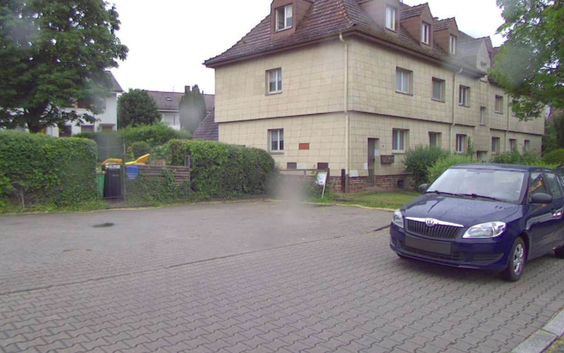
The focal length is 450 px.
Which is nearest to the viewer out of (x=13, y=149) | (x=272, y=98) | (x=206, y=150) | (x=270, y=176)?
(x=13, y=149)

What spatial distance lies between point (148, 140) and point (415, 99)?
48.9ft

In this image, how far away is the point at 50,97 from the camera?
24.5 metres

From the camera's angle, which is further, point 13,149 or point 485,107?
point 485,107

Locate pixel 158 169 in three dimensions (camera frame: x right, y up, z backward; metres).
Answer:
(-4.07, 0.23, -14.47)

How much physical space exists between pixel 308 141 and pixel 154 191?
25.3 feet

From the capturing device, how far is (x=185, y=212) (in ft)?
39.8

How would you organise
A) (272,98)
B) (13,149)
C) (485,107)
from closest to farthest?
(13,149) < (272,98) < (485,107)

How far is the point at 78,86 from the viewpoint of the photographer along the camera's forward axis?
83.8 feet

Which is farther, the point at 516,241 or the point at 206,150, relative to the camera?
the point at 206,150

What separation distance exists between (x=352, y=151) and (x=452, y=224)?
1245 centimetres

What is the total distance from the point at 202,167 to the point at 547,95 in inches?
463

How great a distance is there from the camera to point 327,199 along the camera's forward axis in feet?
55.7

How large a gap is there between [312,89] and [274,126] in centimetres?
267

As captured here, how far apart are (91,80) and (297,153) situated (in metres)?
13.8

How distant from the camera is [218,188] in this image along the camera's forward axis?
1642 centimetres

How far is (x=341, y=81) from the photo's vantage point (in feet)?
60.2

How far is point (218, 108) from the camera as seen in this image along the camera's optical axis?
2319cm

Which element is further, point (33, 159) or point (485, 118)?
point (485, 118)

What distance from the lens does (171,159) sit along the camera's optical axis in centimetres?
1640

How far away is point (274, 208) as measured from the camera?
13.8 meters

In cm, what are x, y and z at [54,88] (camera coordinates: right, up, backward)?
(-1291, 479, -2439)

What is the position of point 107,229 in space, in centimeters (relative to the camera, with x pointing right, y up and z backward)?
(-353, -103, -885)
